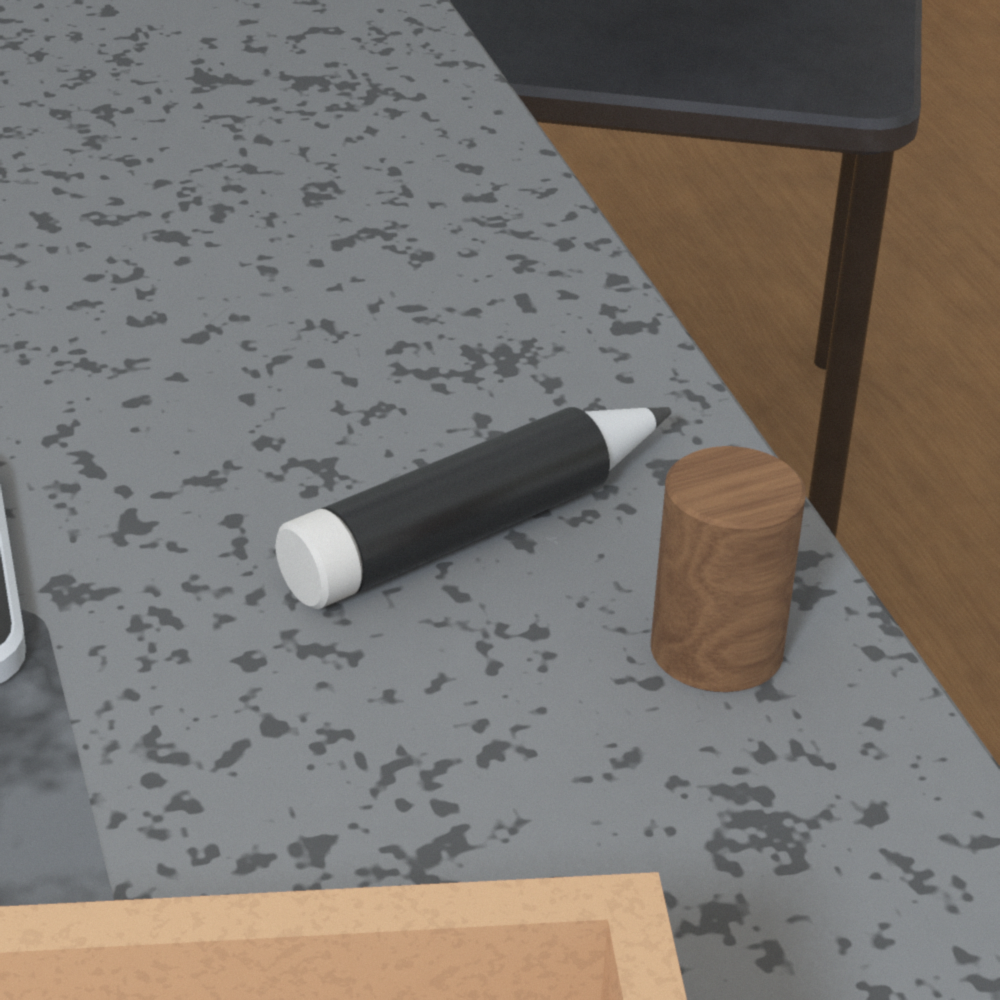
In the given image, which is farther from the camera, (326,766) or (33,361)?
(33,361)

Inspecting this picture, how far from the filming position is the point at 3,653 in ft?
1.38

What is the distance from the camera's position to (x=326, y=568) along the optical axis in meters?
0.43

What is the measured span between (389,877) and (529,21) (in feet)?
4.82

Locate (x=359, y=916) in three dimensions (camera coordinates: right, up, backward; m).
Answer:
(-0.017, -0.052, -0.278)

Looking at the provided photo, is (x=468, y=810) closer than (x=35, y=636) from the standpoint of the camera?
Yes

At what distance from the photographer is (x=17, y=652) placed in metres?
0.42

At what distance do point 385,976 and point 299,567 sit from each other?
0.17 meters

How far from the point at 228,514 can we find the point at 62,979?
0.666 feet

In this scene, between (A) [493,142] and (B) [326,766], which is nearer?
(B) [326,766]

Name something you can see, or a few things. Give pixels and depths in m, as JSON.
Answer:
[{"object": "cylinder", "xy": [726, 567], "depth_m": 0.410}]

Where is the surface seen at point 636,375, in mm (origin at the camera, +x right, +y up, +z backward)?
(32, 29, -519)

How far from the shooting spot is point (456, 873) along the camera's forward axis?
38.8cm

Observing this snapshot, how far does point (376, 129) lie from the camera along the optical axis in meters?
0.62

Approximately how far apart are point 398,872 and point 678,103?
1.35 m

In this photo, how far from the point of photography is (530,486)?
0.46 m

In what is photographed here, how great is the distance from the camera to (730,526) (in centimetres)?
40.5

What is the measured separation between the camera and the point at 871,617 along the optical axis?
1.473 feet
